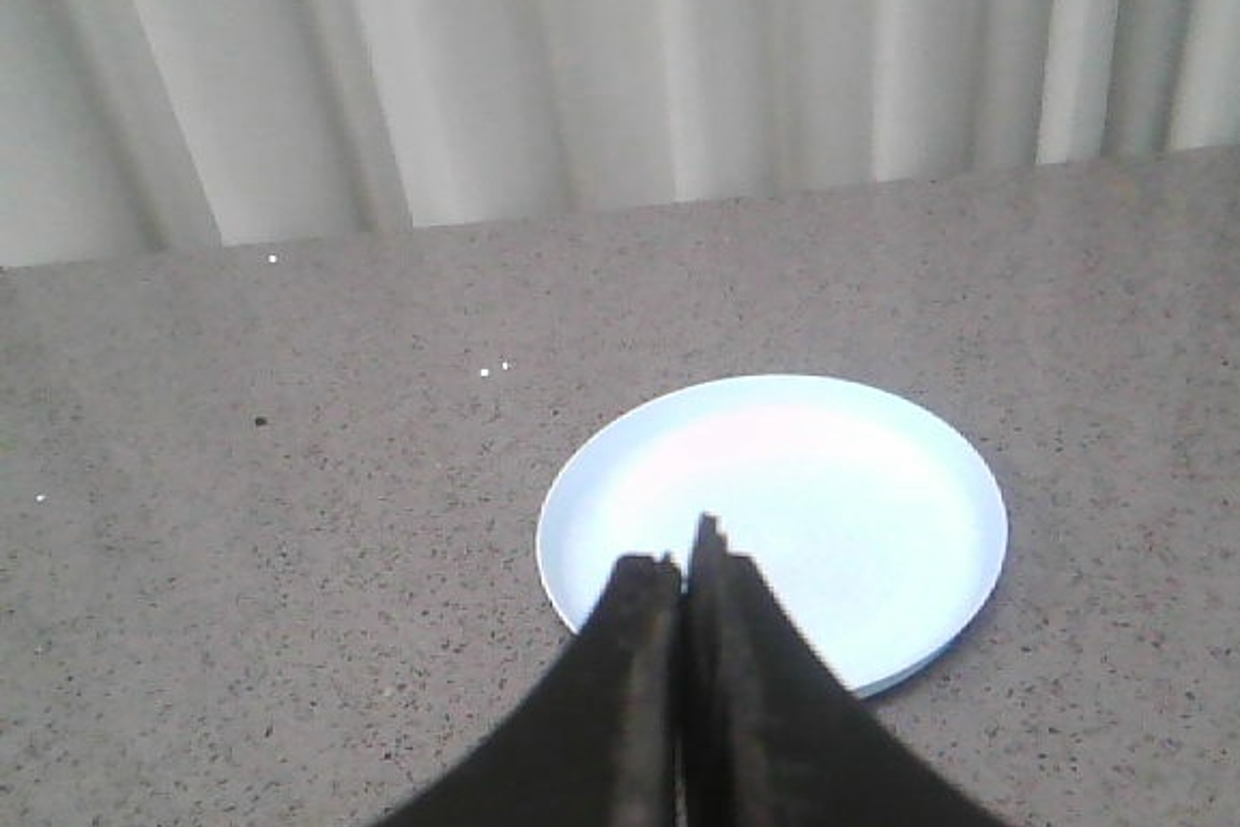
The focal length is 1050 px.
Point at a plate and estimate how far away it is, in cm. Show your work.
Location: (862, 503)
Opposite edges: (560, 472), (1001, 570)
Size in pixels = sqrt((1001 - 560)^2 + (570 - 472)^2) = 452 px
Actual size: about 18.5 cm
Depth = focal length * actual size / size in pixels = 1050 * 18.5 / 452 = 43.0 cm
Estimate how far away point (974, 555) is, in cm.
40.4
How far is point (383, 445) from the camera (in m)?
0.517
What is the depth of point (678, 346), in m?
0.559
